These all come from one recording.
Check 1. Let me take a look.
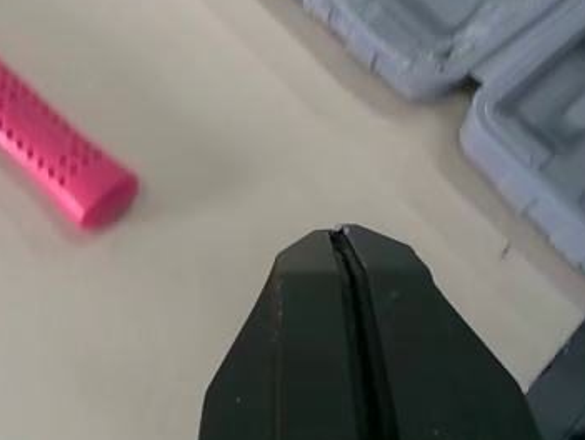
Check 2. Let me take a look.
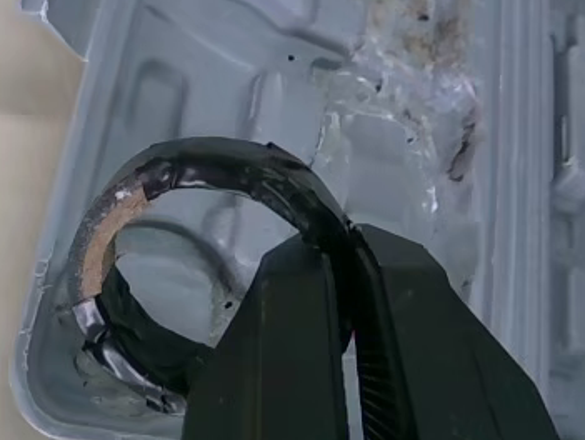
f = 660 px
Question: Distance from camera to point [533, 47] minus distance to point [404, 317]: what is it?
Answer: Point [533, 47] is 14.8 cm farther back.

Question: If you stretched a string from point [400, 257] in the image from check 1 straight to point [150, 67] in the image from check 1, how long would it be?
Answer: ~17.7 cm

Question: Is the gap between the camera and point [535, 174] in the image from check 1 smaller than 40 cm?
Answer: Yes.

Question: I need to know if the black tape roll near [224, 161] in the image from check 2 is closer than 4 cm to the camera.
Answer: No.

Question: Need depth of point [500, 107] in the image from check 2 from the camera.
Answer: Somewhere near 20.9 cm.

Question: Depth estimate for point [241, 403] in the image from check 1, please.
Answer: Looks like 6.3 cm.

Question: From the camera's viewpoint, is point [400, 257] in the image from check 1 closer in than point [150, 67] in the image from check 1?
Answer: Yes.

